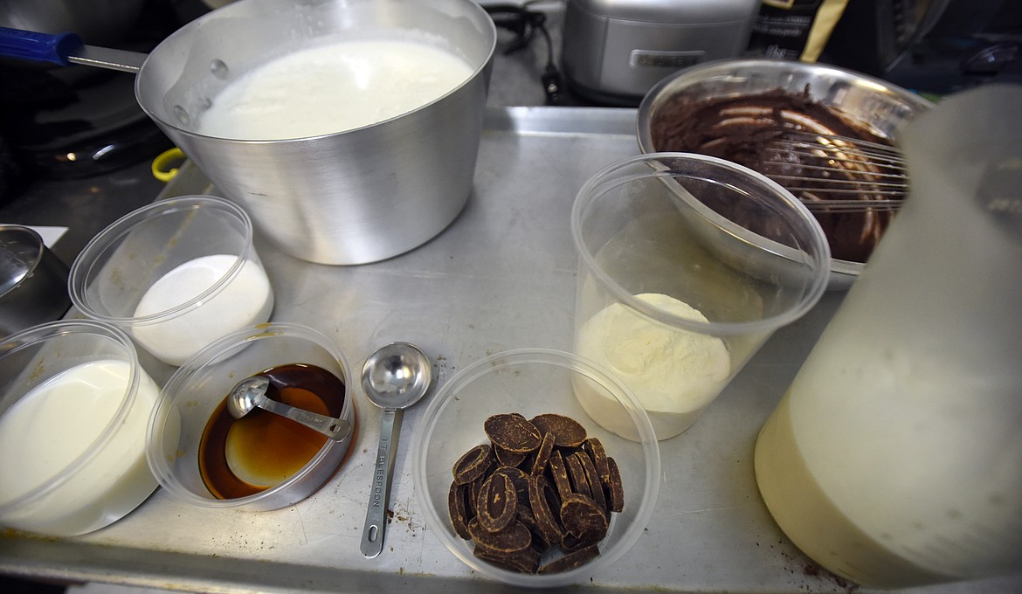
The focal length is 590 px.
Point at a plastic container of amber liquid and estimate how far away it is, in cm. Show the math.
Location: (257, 437)
Edges: (161, 481), (344, 359)
Apparent size = √((344 − 161)² + (481 − 359)²) = 220 px
Real size ≈ 10.8 cm
Depth = focal length × real size / apparent size = 590 × 10.8 / 220 = 29.0 cm
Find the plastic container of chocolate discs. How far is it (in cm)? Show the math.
Location: (530, 400)
Edges: (424, 414), (659, 484)
Apparent size = √((659 − 424)² + (484 − 414)²) = 245 px
Real size ≈ 11.7 cm
Depth = focal length × real size / apparent size = 590 × 11.7 / 245 = 28.2 cm
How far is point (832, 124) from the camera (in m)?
0.367
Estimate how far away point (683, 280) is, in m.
0.321
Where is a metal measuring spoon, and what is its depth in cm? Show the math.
Location: (392, 396)
Edges: (370, 557), (401, 342)
Apparent size = √((401 − 370)² + (557 − 342)²) = 217 px
Real size ≈ 11.1 cm
Depth = focal length × real size / apparent size = 590 × 11.1 / 217 = 30.2 cm
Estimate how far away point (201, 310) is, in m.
0.304
